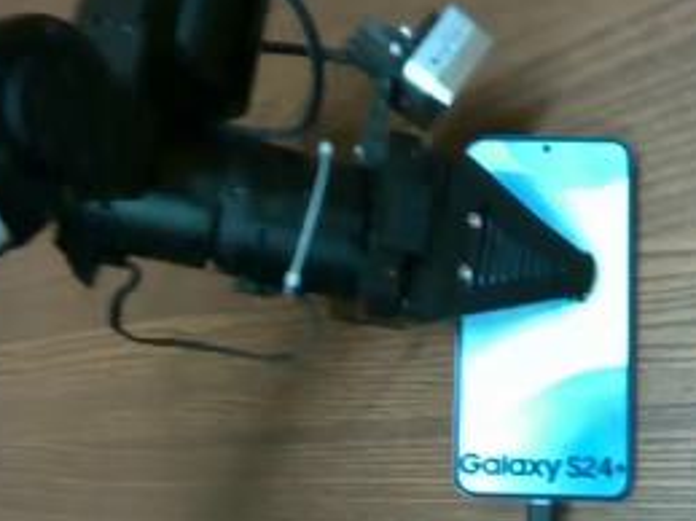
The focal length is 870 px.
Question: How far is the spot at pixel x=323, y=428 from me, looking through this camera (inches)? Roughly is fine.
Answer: approx. 18 inches

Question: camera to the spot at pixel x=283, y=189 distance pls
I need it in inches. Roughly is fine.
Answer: approx. 13 inches

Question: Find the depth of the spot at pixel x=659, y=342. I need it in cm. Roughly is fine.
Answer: approx. 37 centimetres

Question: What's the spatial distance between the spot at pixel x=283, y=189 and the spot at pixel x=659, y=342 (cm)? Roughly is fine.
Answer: approx. 17 centimetres

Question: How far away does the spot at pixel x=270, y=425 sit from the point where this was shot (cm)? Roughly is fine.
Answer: approx. 48 centimetres

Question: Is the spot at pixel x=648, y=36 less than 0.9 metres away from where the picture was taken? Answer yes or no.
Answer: yes

